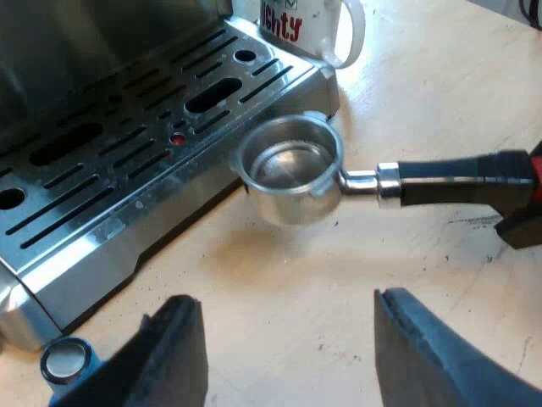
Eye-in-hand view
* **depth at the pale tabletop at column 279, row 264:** 37 cm
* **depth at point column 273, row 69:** 43 cm
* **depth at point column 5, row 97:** 36 cm
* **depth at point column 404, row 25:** 59 cm
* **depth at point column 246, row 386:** 32 cm
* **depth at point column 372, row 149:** 46 cm
